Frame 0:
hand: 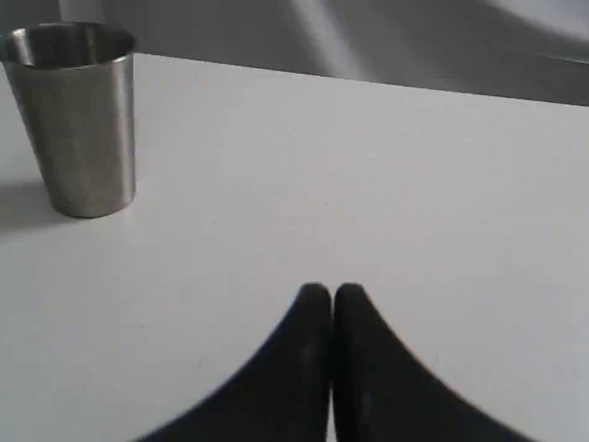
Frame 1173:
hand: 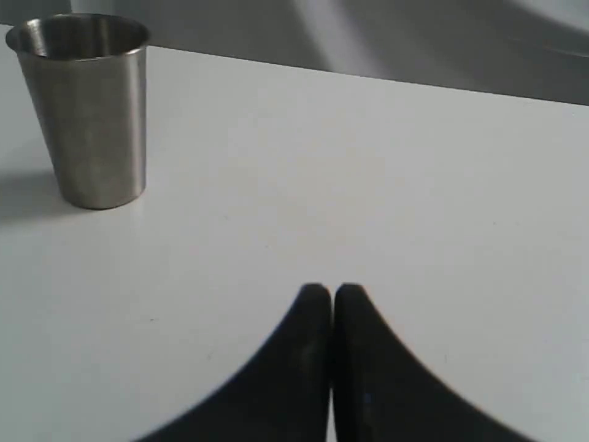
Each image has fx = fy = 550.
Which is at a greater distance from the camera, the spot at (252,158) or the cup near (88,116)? the spot at (252,158)
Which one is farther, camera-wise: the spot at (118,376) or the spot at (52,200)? the spot at (52,200)
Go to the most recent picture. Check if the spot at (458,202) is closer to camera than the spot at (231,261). no
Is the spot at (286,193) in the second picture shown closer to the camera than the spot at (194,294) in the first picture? no
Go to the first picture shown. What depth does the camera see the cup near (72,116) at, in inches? 13.9 inches
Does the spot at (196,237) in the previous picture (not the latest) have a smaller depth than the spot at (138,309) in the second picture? no
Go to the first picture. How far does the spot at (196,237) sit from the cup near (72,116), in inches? 4.5 inches
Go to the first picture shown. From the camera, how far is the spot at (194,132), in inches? 20.8 inches
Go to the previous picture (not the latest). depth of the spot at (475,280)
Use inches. 15.4 inches
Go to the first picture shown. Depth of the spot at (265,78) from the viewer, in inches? 25.9 inches
